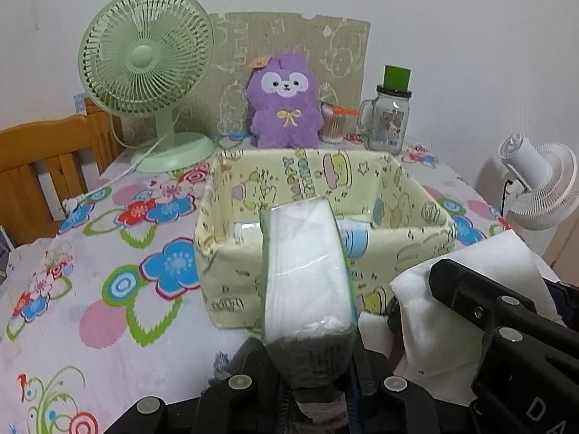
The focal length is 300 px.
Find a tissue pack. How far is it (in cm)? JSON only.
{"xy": [308, 270], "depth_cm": 8.0}
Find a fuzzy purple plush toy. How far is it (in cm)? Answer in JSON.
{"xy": [283, 107], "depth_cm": 50.5}
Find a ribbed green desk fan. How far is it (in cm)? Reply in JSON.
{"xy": [147, 68], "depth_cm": 32.2}
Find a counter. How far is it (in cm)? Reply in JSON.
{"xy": [115, 297], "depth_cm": 25.2}
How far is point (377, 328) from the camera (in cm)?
23.4
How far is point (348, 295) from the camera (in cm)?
7.5
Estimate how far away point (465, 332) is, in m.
0.115
